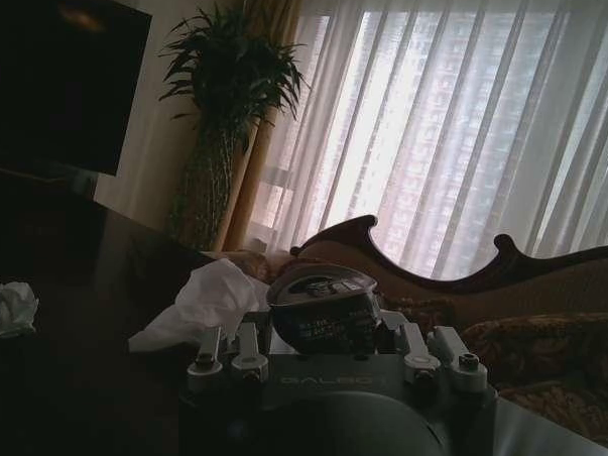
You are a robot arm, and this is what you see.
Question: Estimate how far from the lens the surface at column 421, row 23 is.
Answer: ~231.0cm

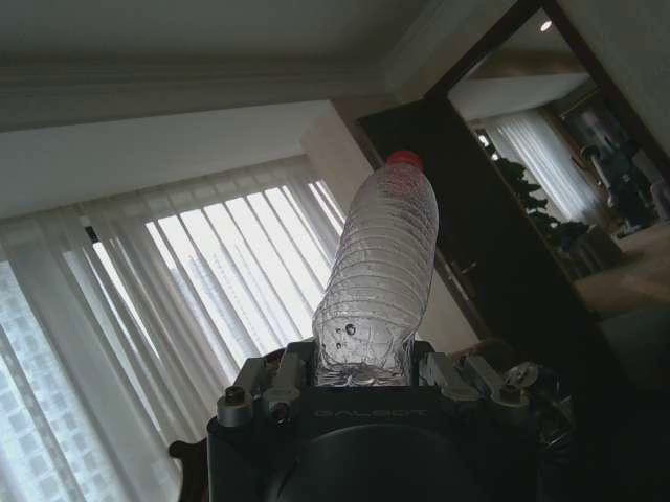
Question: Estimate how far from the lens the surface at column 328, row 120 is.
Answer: ~261.4cm

